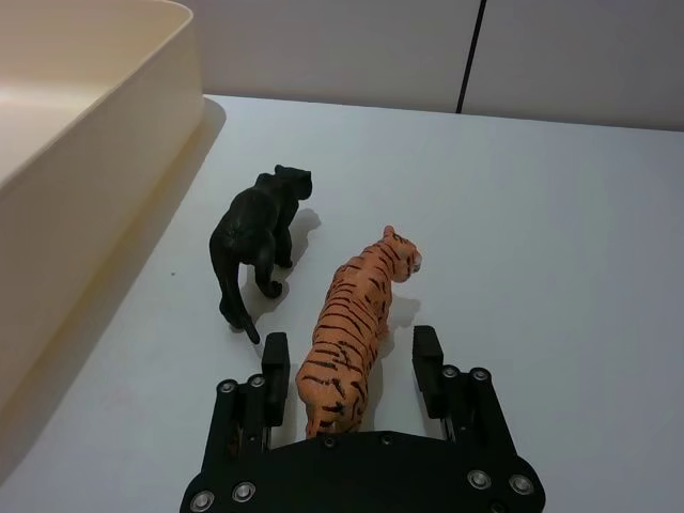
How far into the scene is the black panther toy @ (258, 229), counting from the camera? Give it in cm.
18.5
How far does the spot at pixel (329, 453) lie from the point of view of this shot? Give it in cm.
11.0
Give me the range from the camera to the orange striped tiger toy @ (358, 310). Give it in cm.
16.2
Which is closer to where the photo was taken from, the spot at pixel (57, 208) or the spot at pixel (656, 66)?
spot at pixel (57, 208)
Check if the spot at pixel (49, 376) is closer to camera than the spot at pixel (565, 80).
yes
